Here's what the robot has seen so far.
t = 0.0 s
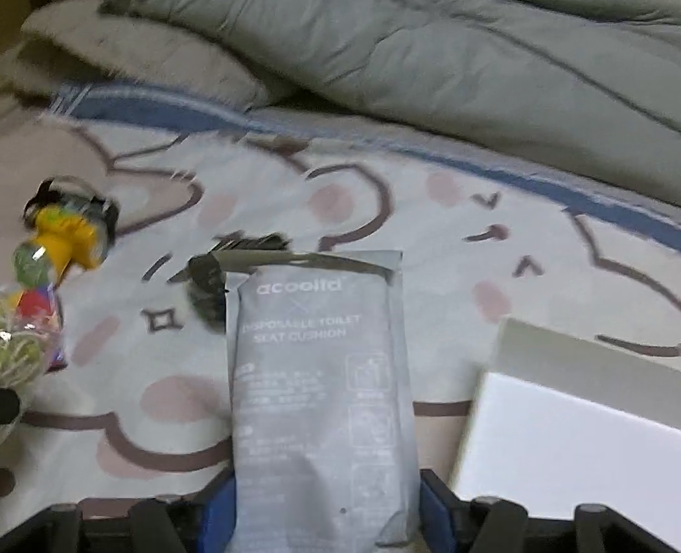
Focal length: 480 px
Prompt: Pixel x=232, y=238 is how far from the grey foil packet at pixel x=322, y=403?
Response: 29.7cm or so.

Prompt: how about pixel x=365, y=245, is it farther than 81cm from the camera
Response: No.

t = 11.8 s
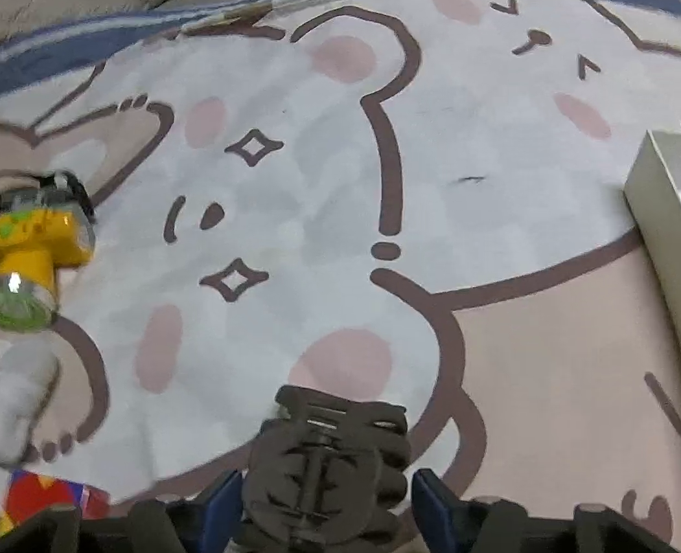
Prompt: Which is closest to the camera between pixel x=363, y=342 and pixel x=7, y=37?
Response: Pixel x=363, y=342.

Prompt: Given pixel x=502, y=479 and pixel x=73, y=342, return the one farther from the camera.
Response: Pixel x=73, y=342 is the more distant one.

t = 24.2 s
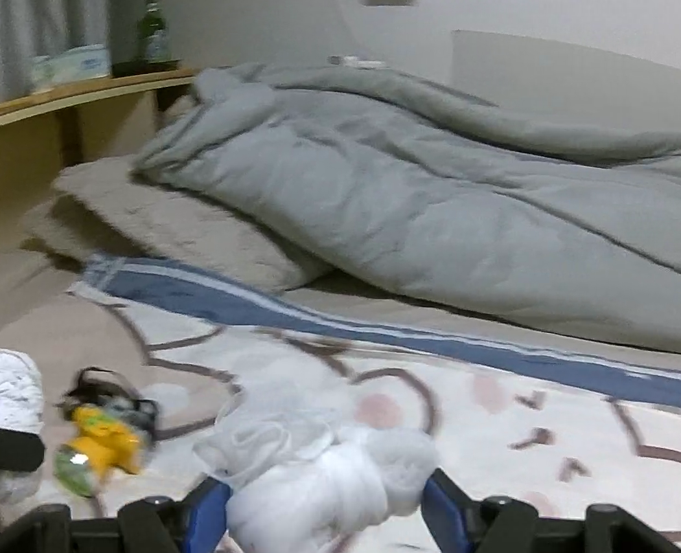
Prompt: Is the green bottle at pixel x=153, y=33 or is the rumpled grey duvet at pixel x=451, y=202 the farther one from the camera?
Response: My answer is the green bottle.

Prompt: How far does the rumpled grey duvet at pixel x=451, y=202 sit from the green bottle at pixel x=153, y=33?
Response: That's roughly 95.5cm.

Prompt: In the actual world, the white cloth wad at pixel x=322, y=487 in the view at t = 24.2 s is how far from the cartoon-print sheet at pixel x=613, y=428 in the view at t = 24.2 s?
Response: The distance is about 36.4cm.

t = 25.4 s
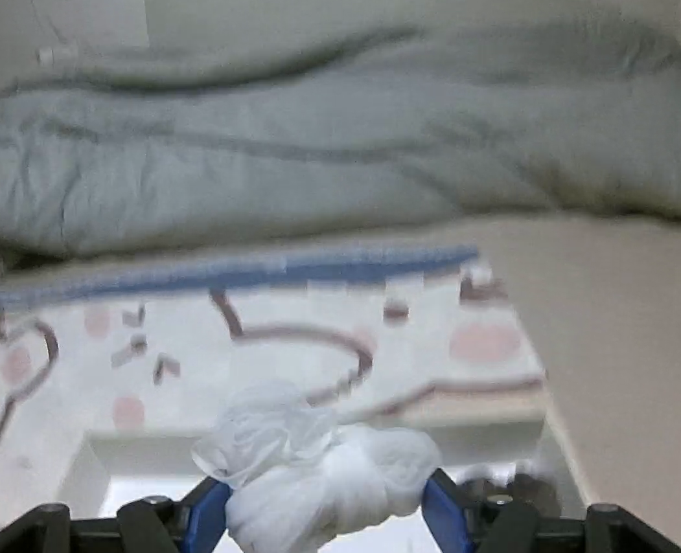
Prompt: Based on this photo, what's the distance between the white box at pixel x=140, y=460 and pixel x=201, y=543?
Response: My estimate is 24.0cm.

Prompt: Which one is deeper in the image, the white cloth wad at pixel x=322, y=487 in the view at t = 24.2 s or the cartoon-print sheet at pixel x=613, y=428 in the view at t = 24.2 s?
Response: The cartoon-print sheet is further away.

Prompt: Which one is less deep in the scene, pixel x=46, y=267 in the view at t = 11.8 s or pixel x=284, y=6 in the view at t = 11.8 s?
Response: It looks like pixel x=46, y=267 in the view at t = 11.8 s is nearer.

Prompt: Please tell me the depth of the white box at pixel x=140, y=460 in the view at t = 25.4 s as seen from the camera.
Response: Looks like 29.4cm.

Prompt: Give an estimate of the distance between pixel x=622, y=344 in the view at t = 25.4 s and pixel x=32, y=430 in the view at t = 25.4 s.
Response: ~56.6cm

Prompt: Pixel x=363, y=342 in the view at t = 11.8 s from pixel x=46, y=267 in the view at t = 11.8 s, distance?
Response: It's about 19.9cm.

